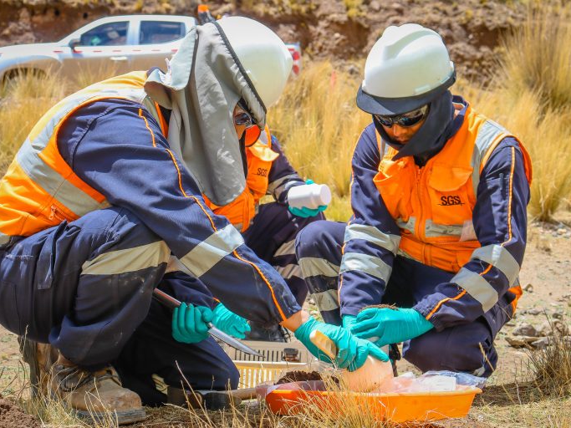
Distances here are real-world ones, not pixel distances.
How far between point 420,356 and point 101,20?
1038 cm

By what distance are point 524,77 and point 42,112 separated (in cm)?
556

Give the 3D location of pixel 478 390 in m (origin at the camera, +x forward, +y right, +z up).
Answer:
(2.71, 0.66, -0.60)

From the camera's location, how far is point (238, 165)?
112 inches

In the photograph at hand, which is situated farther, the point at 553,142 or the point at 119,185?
the point at 553,142

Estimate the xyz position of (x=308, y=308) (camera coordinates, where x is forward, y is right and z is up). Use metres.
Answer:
(4.88, 0.14, -0.58)

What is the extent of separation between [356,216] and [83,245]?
136cm

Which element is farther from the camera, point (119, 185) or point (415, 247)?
point (415, 247)

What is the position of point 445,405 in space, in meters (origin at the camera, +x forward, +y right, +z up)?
(2.66, 0.53, -0.64)

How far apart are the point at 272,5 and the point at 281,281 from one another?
14526 mm

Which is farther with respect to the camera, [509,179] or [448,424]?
[509,179]

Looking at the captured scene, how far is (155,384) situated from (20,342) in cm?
62

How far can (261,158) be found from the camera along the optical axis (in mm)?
4284

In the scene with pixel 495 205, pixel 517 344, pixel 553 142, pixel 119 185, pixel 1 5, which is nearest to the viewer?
pixel 119 185

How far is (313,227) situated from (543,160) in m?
3.96

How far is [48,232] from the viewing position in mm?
2731

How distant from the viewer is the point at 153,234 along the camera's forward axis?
2678 millimetres

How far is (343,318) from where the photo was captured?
333 cm

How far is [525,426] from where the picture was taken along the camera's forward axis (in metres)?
2.78

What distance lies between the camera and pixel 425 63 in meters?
3.26

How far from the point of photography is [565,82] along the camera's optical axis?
926 centimetres

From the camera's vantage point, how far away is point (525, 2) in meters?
16.5

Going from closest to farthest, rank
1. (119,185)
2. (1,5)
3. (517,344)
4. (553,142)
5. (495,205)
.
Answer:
(119,185) < (495,205) < (517,344) < (553,142) < (1,5)
